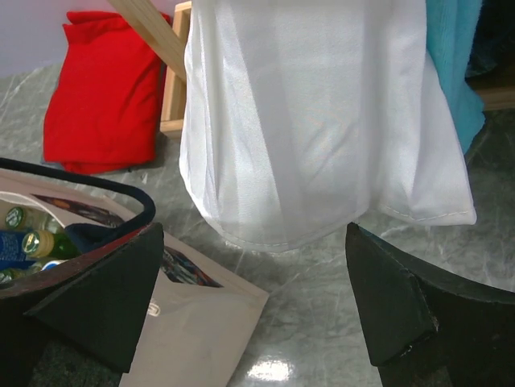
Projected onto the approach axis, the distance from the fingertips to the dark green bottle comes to 0.080m.
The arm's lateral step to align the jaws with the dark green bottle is 0.223m to the left.
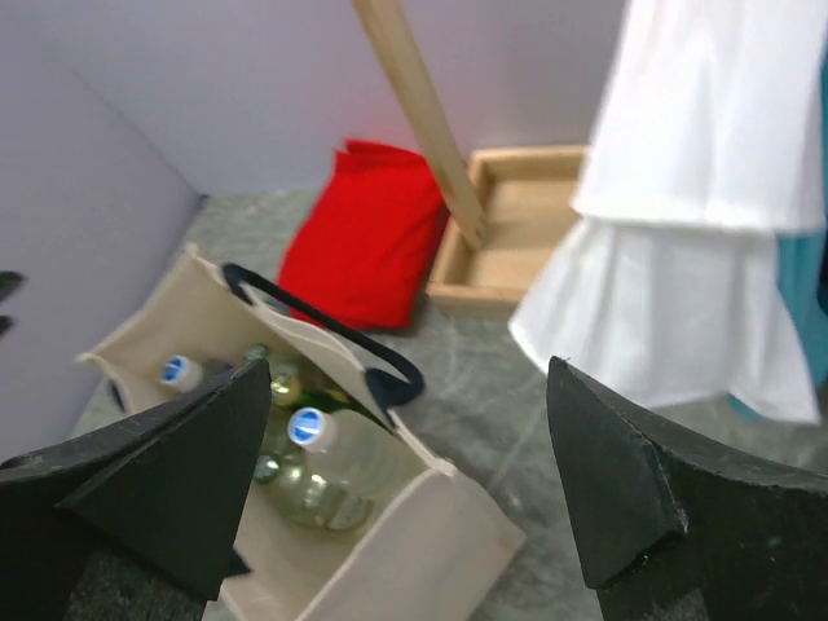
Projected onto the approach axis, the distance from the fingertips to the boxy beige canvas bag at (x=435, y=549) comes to 0.014m.
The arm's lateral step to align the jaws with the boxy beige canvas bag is 0.013m to the right.
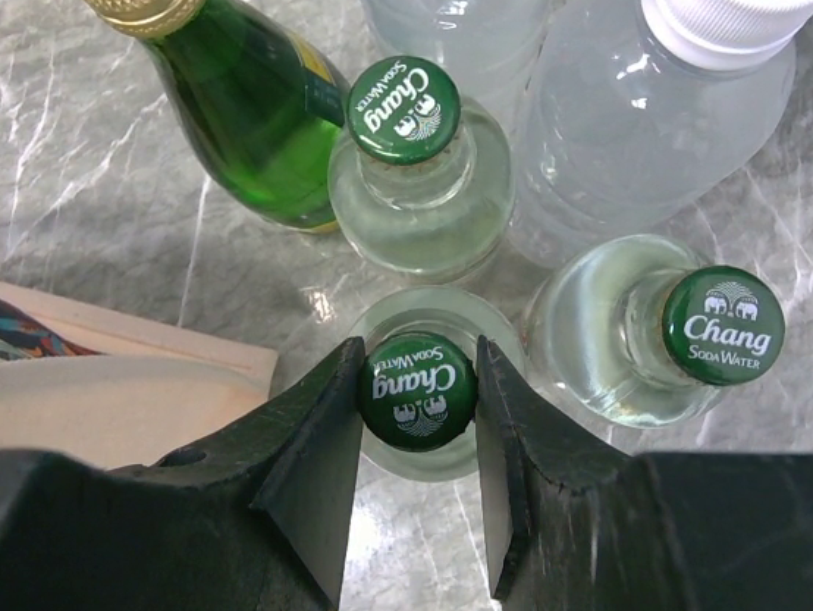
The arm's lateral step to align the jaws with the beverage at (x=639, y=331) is 0.054m to the right.
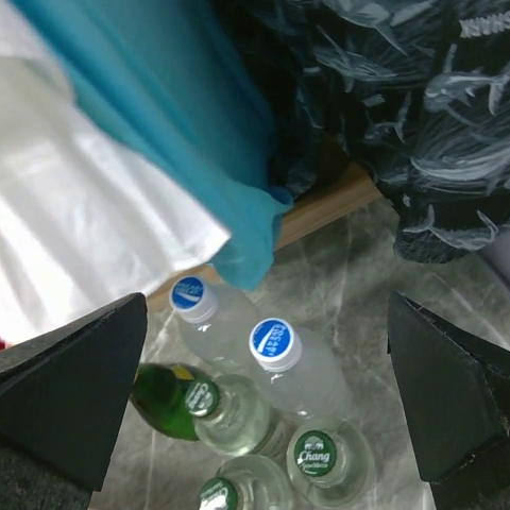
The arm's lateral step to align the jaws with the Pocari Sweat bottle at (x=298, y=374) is 0.018m to the right.
